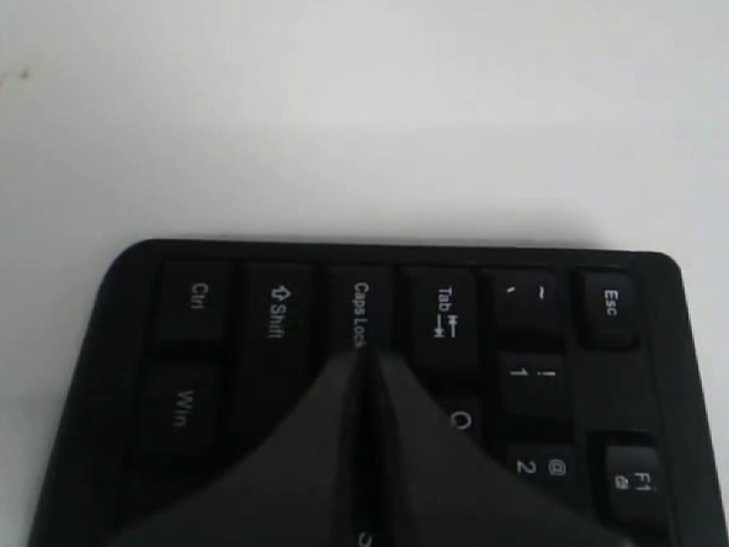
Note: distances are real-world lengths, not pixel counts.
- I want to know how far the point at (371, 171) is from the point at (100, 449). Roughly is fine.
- 0.10 m.
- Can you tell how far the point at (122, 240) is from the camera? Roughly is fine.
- 0.16 m.
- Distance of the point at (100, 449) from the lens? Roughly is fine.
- 0.13 m.
